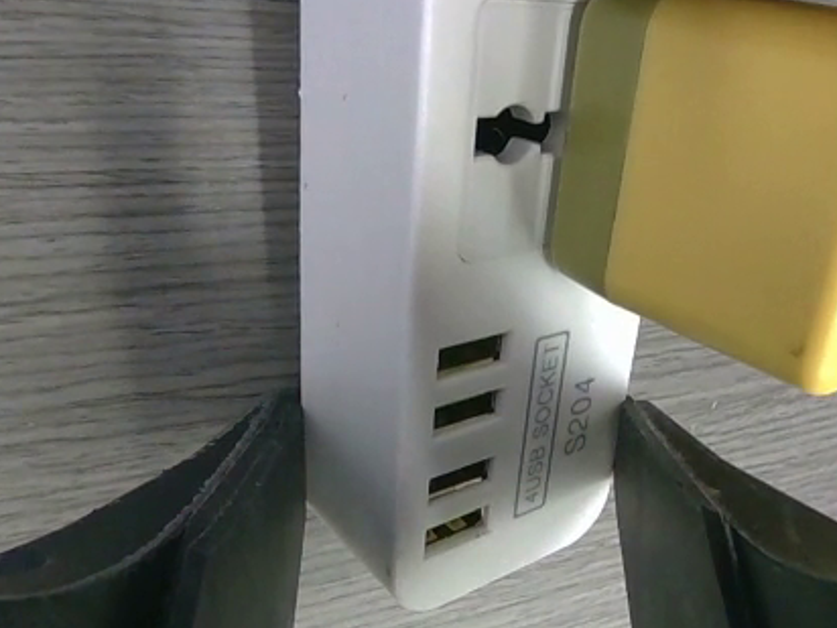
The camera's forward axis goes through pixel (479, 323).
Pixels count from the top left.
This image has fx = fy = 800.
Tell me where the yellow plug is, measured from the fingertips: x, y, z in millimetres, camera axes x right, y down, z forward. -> 35, -36, -65
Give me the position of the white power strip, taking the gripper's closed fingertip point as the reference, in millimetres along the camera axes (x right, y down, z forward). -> 1, -11, -34
